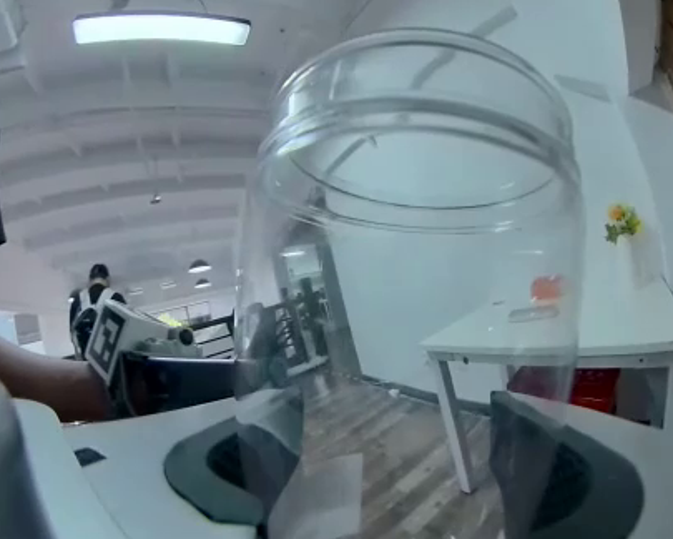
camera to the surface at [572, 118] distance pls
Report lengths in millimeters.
635 millimeters, roughly.

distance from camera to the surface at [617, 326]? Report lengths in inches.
Close to 14.8 inches.

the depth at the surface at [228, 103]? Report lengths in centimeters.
I'd estimate 269.9 centimeters.

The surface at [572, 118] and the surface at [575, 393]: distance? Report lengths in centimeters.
Approximately 106.4 centimeters.

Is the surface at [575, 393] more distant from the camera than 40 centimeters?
Yes.

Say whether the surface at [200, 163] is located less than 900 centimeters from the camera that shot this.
Yes.

